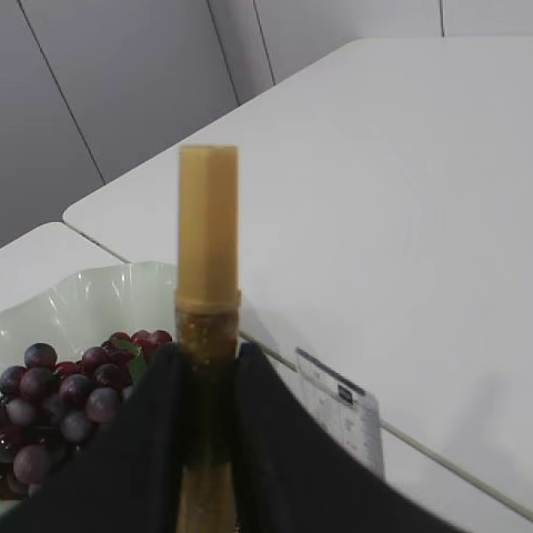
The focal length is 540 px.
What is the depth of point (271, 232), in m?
0.51
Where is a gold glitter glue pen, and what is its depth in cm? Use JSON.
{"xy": [207, 299], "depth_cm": 10.3}
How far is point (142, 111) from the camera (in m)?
1.13
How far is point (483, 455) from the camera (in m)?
0.28
